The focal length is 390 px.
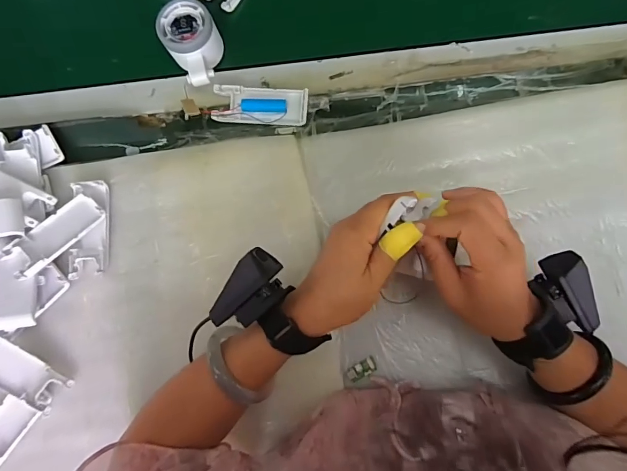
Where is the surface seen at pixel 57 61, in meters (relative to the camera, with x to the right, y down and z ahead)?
(-0.410, -0.279, 0.627)

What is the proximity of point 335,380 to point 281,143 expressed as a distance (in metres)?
0.25

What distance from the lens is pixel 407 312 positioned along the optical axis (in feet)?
1.30

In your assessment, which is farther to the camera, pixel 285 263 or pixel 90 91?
pixel 90 91

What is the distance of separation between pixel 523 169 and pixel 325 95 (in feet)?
0.75

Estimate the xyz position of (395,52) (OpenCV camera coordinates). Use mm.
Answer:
(92, -208, 437)

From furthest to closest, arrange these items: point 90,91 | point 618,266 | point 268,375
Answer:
point 90,91 > point 618,266 > point 268,375

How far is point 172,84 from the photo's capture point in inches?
17.43

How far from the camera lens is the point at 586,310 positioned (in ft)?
1.09

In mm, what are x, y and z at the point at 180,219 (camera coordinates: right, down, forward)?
(-141, -18, 414)

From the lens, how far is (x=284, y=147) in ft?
1.38

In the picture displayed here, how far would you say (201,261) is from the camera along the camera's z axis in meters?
0.41

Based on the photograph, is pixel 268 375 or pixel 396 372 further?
pixel 396 372

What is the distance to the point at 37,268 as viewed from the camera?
401 millimetres

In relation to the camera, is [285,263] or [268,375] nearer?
[268,375]

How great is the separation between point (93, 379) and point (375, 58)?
45.9 cm

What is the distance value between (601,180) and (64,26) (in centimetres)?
78.5

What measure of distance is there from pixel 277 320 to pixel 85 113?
1.141 feet

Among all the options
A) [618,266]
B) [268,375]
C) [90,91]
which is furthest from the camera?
[90,91]

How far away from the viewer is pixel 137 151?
442 millimetres

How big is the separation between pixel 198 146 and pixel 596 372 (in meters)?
0.43

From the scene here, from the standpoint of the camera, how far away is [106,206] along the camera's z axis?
0.42 m

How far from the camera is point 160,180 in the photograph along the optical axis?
428mm
